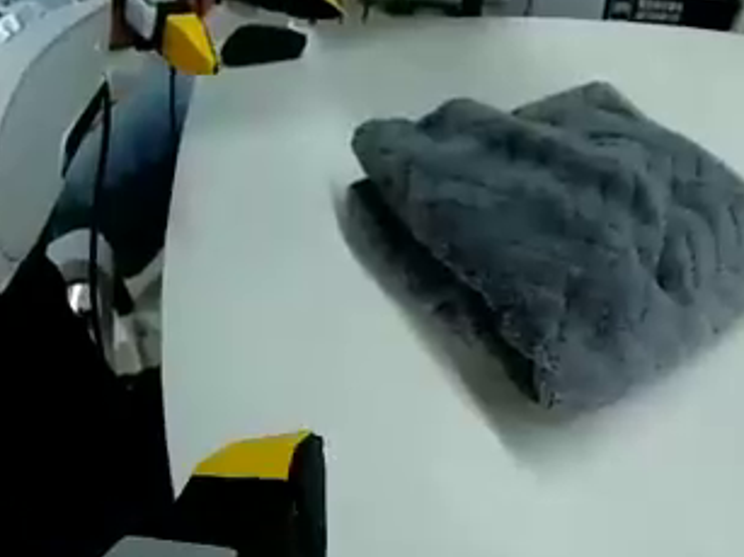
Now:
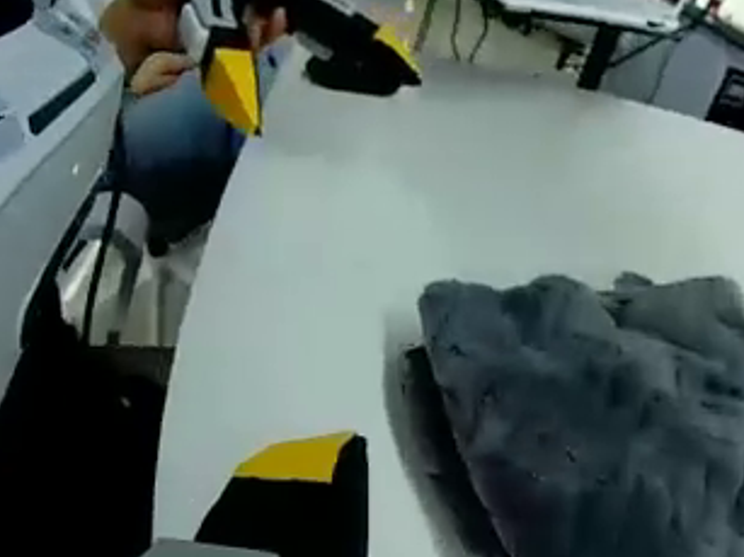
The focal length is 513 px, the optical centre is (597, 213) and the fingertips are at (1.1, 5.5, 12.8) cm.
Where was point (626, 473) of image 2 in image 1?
[529, 187]
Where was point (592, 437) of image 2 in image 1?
[498, 173]
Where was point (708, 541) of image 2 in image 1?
[613, 227]
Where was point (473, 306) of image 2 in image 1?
[393, 128]
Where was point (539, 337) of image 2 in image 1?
[447, 133]
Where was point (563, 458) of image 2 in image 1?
[476, 186]
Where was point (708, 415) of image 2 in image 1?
[593, 146]
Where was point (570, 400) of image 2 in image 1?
[477, 157]
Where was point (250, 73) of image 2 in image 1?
[200, 27]
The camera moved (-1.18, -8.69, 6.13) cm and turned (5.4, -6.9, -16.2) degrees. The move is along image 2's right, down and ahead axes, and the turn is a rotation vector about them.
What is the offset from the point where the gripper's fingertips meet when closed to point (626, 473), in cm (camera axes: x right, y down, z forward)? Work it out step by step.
Match in image 1: (529, 187)
Lens distortion: too large to triangulate
Estimated depth ≈ 16.3 cm
Right of the camera ≈ 1.0 cm
Down from the camera ≈ 9.1 cm
Offset = (right, down, depth) − fingertips = (1.0, 9.1, 16.3) − (1.1, 5.5, 12.8) = (-0.1, 3.6, 3.5) cm
Between the fingers? no
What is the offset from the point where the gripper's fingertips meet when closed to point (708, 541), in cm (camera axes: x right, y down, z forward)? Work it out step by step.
Match in image 1: (613, 227)
Lens distortion: too large to triangulate
Estimated depth ≈ 15.1 cm
Right of the camera ≈ 3.9 cm
Down from the camera ≈ 11.6 cm
Offset = (right, down, depth) − fingertips = (3.9, 11.6, 15.1) − (1.1, 5.5, 12.8) = (2.8, 6.1, 2.3) cm
Between the fingers? no
